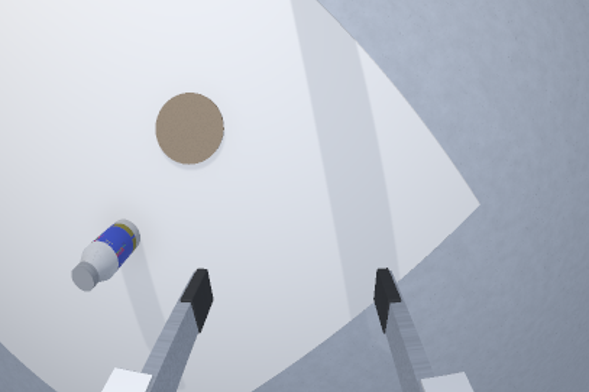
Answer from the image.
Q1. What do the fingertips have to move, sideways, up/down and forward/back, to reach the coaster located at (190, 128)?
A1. 12.9 centimeters left, 6.4 centimeters up, 21.4 centimeters forward

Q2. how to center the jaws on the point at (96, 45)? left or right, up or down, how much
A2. 25.9 centimeters left, 18.4 centimeters up

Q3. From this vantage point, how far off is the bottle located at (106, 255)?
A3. 28.8 centimeters

